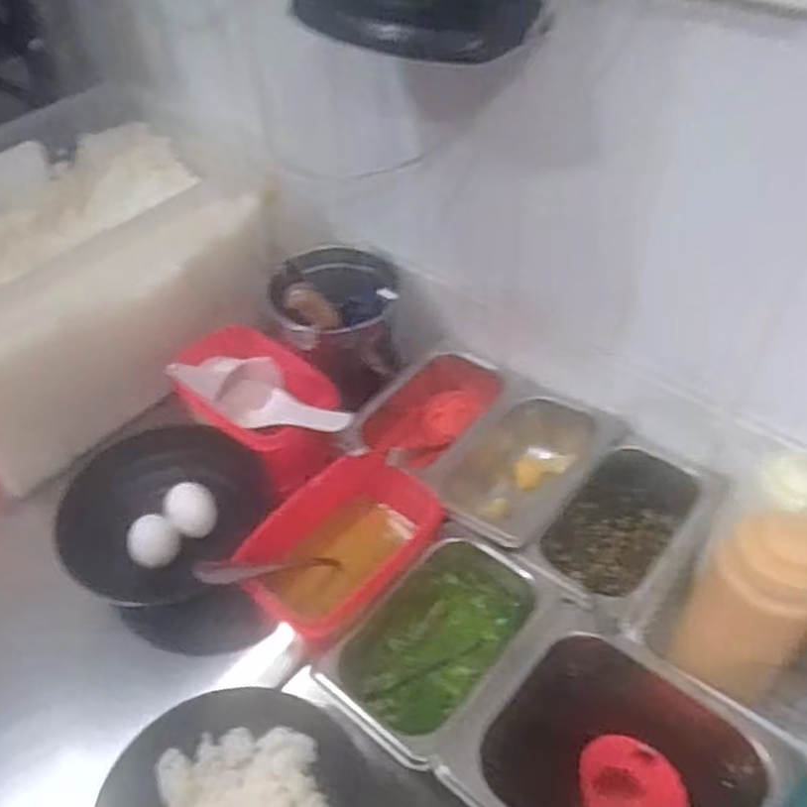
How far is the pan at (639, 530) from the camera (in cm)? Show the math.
Opposite edges: (705, 469), (600, 614)
Real size ≈ 14.6 cm
Size in pixels = √((705 - 600)² + (614 - 469)²) = 179 px
Focal length ≈ 770 px
Depth = focal length × real size / size in pixels = 770 × 14.6 / 179 = 62.8 cm
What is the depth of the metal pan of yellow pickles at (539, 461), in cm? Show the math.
Opposite edges: (573, 400), (463, 524)
Real size ≈ 14.6 cm
Size in pixels = √((573 - 463)² + (524 - 400)²) = 166 px
Depth = focal length × real size / size in pixels = 770 × 14.6 / 166 = 67.7 cm
